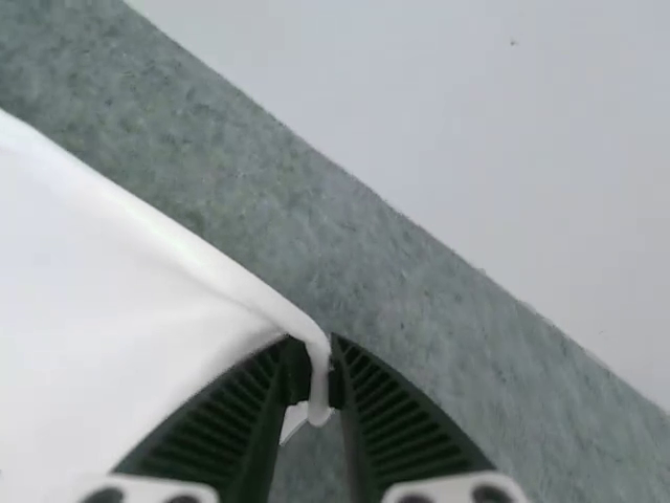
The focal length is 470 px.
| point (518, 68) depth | 0.228m |
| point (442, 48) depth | 0.232m |
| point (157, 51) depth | 0.260m |
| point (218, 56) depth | 0.275m |
